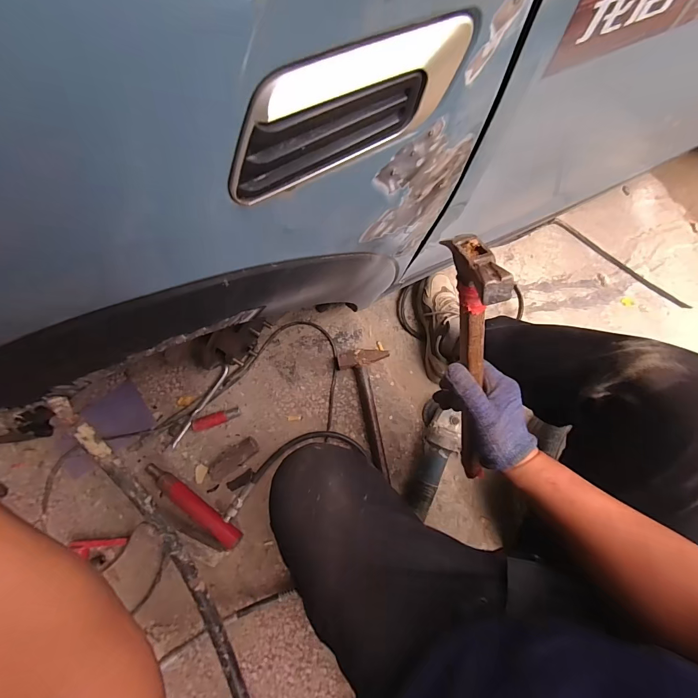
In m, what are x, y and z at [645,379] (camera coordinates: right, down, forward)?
(0.322, 0.033, 0.379)

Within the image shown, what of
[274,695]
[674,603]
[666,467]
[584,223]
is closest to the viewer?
[674,603]

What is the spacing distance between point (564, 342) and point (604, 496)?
0.684ft

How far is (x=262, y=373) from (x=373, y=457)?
335mm

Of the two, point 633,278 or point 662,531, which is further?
point 633,278

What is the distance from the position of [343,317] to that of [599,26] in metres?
0.672

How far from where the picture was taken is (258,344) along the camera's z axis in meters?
0.871

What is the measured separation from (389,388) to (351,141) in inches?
25.44

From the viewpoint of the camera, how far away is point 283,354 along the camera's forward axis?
2.861 feet

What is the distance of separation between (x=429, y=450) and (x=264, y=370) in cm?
43.1

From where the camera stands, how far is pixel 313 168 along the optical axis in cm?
26.3

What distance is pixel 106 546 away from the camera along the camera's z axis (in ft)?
2.559

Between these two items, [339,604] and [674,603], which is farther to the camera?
[339,604]

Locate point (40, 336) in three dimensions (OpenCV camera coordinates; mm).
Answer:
(-253, -10, 287)

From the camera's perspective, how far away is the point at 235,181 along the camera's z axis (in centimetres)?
24.7

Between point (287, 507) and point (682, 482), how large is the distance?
0.451 metres

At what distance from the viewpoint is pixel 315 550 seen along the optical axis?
0.444 m

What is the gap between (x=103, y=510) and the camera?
2.668 ft

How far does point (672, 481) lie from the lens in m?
0.352

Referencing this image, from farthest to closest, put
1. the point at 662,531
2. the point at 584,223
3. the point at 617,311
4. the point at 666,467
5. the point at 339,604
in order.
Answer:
1. the point at 584,223
2. the point at 617,311
3. the point at 339,604
4. the point at 666,467
5. the point at 662,531

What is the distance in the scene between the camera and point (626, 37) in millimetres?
297

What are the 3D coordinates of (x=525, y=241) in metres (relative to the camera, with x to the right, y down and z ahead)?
(0.497, -0.304, 0.986)

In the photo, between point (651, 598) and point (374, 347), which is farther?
point (374, 347)
